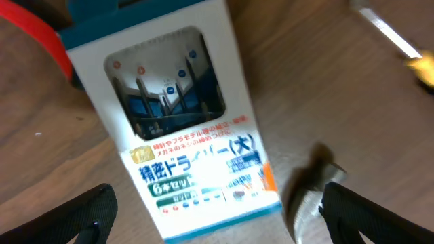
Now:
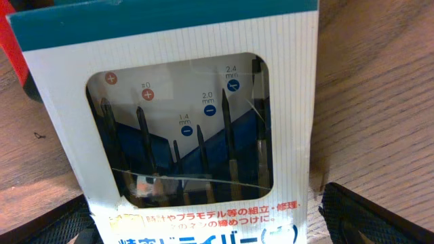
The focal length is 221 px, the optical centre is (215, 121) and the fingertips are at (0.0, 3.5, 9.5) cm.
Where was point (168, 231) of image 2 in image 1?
[168, 154]
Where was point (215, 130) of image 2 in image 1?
[188, 86]
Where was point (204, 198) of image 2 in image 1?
[187, 125]
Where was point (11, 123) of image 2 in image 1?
[61, 114]
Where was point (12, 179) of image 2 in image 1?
[66, 155]
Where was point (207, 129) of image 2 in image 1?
[183, 86]
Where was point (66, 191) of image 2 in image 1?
[102, 157]
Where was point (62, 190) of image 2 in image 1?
[99, 157]
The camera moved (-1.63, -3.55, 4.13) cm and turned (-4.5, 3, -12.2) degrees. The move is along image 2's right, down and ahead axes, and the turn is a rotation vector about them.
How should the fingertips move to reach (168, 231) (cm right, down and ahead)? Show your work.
Match in image 1: (168, 154)
Lens distortion: small
Without the rotation = (168, 154) rotated by (4.5, -3, 12.2) degrees = (152, 125)
Disparity in y = 125 − 231 = -106 px
Pixels from centre = 125 − 121 = 4 px
Depth = (focal length × move down − pixels from centre × move ahead) ÷ disparity = (221 × (-3.55) − 4 × 4.13) ÷ (-106) = (-784.55 − 16.52) ÷ (-106) = -801.07 ÷ (-106) = 7.6 cm
Right of the camera = (x − centre x) × depth ÷ focal length = (168 − 215) × 7.6 ÷ 221 = -1.6 cm
Down from the camera = (y − centre y) × depth ÷ focal length = (231 − 121) × 7.6 ÷ 221 = 3.8 cm
Offset = (right, down, depth) − fingertips = (-1.6, 3.8, 7.6) − (0.0, 3.5, 9.5) = (-1.6, 0.3, -1.9) cm
Would the fingertips close on that exact spot? yes
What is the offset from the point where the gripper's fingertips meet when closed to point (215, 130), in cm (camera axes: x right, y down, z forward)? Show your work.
Match in image 1: (188, 86)
Lens distortion: small
Without the rotation = (188, 86) rotated by (4.5, -3, 12.2) degrees = (186, 61)
Disparity in y = 61 − 130 = -69 px
Pixels from centre = 61 − 121 = -60 px
Depth = (focal length × move down − pixels from centre × move ahead) ÷ disparity = (221 × (-3.55) − (-60) × 4.13) ÷ (-69) = (-784.55 − (-247.8)) ÷ (-69) = -536.75 ÷ (-69) = 7.8 cm
Right of the camera = (x − centre x) × depth ÷ focal length = (215 − 215) × 7.8 ÷ 221 = 0.0 cm
Down from the camera = (y − centre y) × depth ÷ focal length = (130 − 121) × 7.8 ÷ 221 = 0.3 cm
Offset = (right, down, depth) − fingertips = (0.0, 0.3, 7.8) − (0.0, 3.5, 9.5) = (0.0, -3.2, -1.7) cm
Would the fingertips close on that exact spot? no
